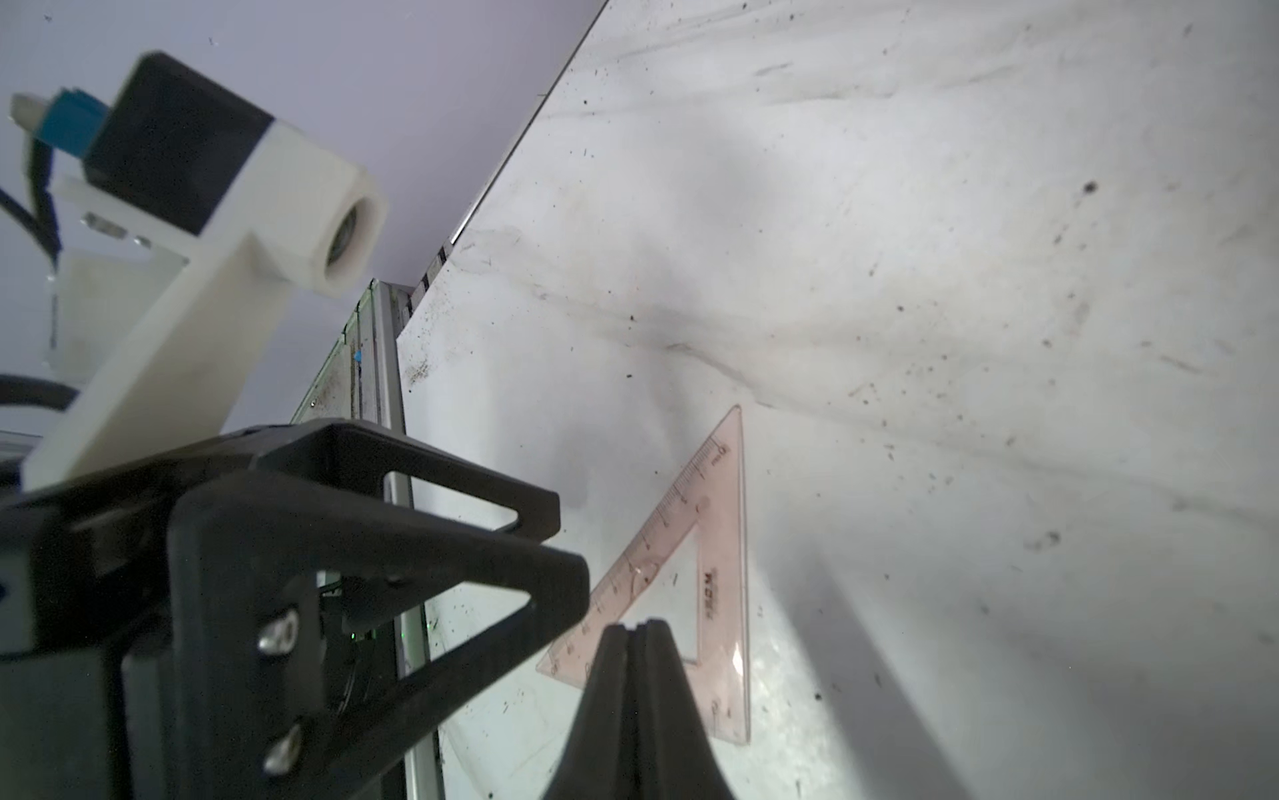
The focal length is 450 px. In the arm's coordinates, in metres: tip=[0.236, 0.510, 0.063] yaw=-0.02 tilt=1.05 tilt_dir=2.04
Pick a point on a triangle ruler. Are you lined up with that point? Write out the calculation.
Triangle ruler: at (703, 504)
Where the gripper would land if lowered vertically: (736, 637)
Gap right in the image ≈ -0.008 m
Gap up in the image ≈ 0.036 m
Image right, in the arm's axes = (cos(yaw), sin(yaw)) = (cos(-0.02), sin(-0.02)) = (1.000, -0.020)
Image up, in the arm's axes = (-sin(yaw), cos(yaw)) = (0.020, 1.000)
Move = gap right · image right + gap up · image up = -0.008 · (1.000, -0.020) + 0.036 · (0.020, 1.000) = (-0.007, 0.036) m
Goal = tip + move = (0.236, 0.510) + (-0.007, 0.036) = (0.229, 0.546) m
Length of the move = √((-0.007)² + 0.036²) = 0.037 m
Lined up (within 0.02 m)? 0.037 ≥ 0.02, so no
